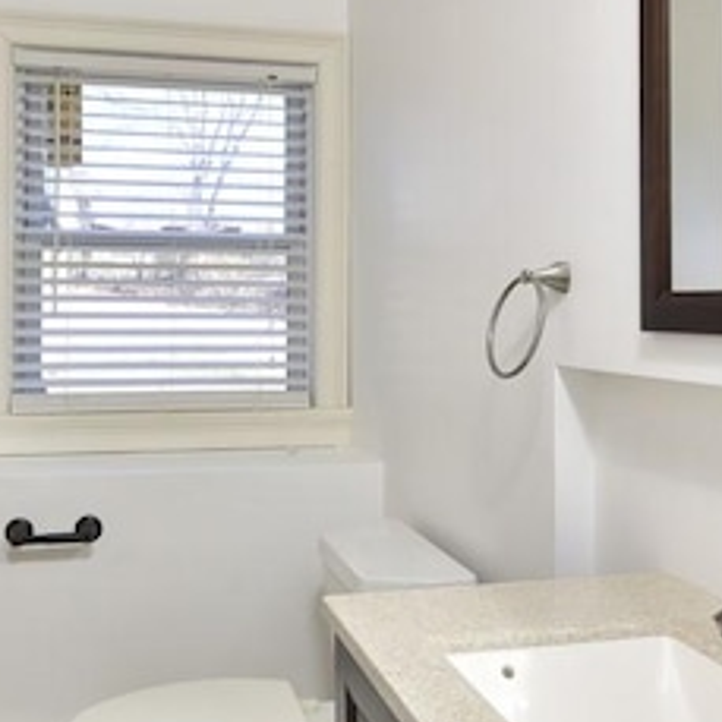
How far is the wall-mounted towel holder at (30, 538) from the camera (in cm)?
206.6
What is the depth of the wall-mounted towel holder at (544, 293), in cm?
139.4
